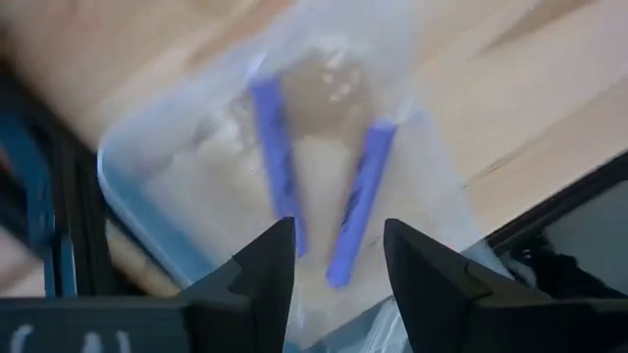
Taken left-right from the claw, the purple marker at (x=380, y=131) is located 3 cm right.
Measured from the camera, the purple marker at (x=380, y=131) is 20 cm away.
